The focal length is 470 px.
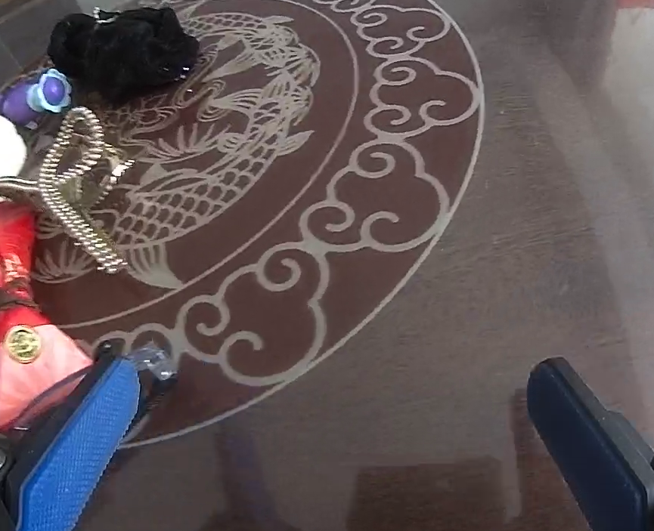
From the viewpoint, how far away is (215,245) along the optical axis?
0.569 feet

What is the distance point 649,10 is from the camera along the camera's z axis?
19.5 centimetres

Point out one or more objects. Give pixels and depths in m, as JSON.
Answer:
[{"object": "glossy dark table", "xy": [587, 176], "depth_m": 0.155}]

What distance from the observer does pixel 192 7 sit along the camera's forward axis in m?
0.278

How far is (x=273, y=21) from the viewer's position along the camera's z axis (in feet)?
0.802

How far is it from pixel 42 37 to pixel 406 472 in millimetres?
437

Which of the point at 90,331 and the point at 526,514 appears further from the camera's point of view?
the point at 90,331

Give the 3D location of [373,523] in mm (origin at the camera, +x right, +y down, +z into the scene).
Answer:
(13, 73, 117)

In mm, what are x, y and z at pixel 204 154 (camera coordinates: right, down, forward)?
(-55, -49, 199)

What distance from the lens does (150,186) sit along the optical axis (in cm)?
19.7

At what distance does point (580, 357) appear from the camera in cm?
12.6

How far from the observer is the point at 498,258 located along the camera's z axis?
0.148m

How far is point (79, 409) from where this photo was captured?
88mm

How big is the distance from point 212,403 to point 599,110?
19.1 cm

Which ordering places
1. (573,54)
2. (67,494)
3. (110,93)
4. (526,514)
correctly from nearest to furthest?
(67,494), (526,514), (573,54), (110,93)

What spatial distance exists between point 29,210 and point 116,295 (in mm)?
79

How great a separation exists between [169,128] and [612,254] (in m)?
0.202

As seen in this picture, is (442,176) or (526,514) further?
(442,176)
